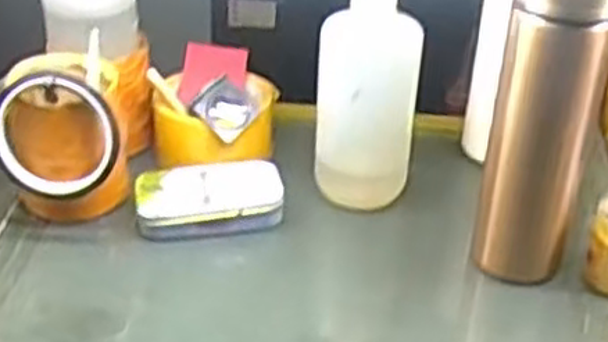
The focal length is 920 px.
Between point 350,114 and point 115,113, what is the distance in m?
0.171

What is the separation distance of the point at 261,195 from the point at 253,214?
0.017 m

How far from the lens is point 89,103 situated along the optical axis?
644mm

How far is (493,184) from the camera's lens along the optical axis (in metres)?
0.632

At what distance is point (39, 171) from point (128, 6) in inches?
6.10

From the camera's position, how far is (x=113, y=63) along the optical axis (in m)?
0.707

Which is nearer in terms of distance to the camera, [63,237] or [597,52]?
[597,52]

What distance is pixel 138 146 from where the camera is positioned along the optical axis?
770 millimetres

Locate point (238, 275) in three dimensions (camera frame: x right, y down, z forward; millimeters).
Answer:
(-48, 76, 661)

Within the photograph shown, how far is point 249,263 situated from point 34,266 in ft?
0.520

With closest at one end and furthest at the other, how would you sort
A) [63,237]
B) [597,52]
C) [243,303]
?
[597,52] → [243,303] → [63,237]

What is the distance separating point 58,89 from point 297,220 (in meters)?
0.205

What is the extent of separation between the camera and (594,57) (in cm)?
56.3

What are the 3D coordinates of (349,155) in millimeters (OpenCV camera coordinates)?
(33, -12, 680)

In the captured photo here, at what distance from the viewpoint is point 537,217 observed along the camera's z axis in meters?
0.634

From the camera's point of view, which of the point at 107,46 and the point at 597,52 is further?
the point at 107,46

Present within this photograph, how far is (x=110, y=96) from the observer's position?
0.662 m

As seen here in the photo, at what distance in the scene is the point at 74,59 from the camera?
2.323 ft

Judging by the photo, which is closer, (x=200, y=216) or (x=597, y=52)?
(x=597, y=52)

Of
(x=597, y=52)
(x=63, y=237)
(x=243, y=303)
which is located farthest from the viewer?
(x=63, y=237)

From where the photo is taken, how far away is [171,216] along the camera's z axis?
0.681 metres

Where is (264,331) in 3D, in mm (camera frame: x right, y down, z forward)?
(-27, 107, 608)

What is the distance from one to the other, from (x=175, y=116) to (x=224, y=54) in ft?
0.245
